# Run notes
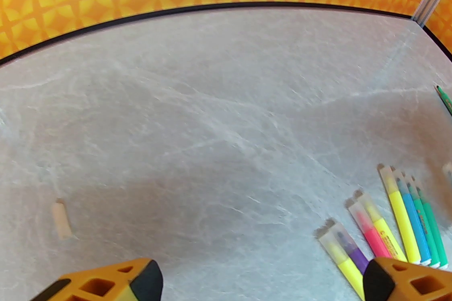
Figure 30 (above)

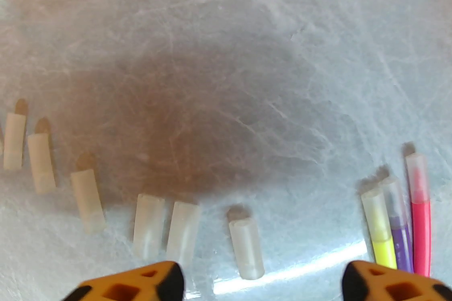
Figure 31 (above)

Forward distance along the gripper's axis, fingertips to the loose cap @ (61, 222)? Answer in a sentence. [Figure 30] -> The gripper's remaining advance to be level with the loose cap @ (61, 222) is 9.6 centimeters.
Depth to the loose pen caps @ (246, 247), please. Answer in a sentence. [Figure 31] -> The depth of the loose pen caps @ (246, 247) is 14.9 centimeters.
